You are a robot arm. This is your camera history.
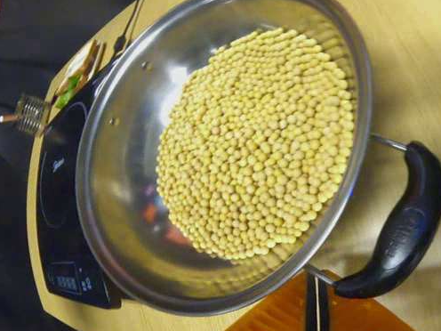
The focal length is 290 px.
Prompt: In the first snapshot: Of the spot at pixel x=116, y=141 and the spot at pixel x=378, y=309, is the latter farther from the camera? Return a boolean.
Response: false

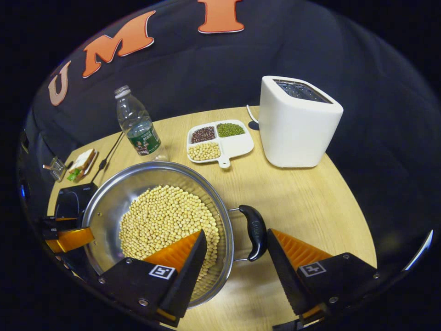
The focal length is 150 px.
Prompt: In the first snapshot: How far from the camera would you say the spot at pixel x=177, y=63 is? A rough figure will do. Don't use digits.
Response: two hundred fifty-six millimetres

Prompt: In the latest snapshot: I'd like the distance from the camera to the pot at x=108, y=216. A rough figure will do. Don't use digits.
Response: two hundred eighteen millimetres

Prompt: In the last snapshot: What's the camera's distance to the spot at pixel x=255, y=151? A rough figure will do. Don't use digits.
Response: three hundred thirty-seven millimetres

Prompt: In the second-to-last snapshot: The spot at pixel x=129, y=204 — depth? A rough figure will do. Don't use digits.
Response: two hundred forty-seven millimetres

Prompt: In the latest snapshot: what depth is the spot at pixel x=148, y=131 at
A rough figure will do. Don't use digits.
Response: two hundred seventy-two millimetres

